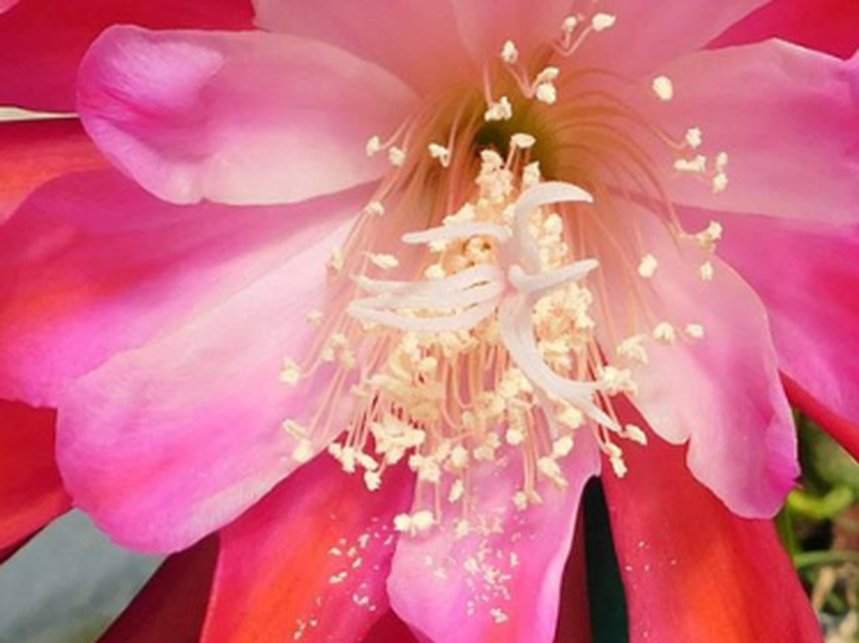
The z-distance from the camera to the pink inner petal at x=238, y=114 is 8.2 inches.
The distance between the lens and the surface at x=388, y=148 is 8.8 inches.
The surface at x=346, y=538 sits 8.8 inches from the camera.
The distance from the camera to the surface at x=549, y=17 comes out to 8.5 inches.
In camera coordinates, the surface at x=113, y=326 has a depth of 8.2 inches.
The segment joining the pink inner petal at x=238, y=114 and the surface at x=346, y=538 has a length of 1.7 inches.
